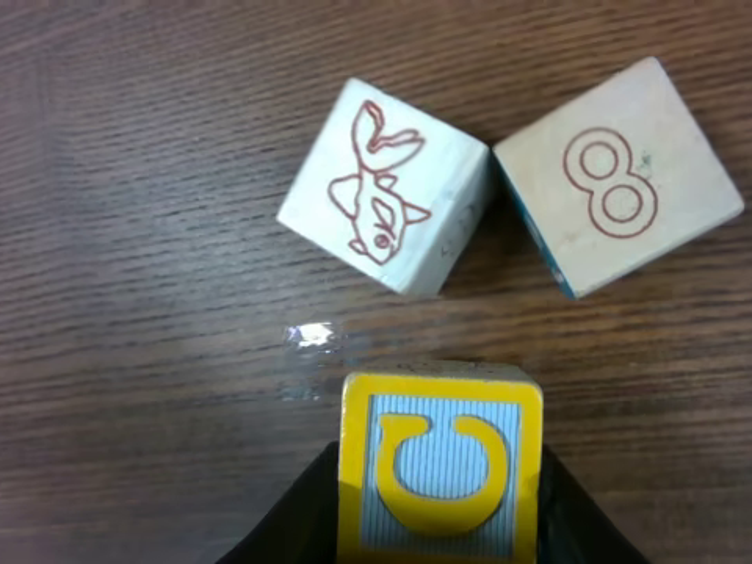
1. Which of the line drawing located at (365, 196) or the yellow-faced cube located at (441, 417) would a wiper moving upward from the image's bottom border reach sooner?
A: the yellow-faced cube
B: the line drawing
A: the yellow-faced cube
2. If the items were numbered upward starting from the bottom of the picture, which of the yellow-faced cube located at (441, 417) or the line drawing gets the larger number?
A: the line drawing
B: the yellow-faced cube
A: the line drawing
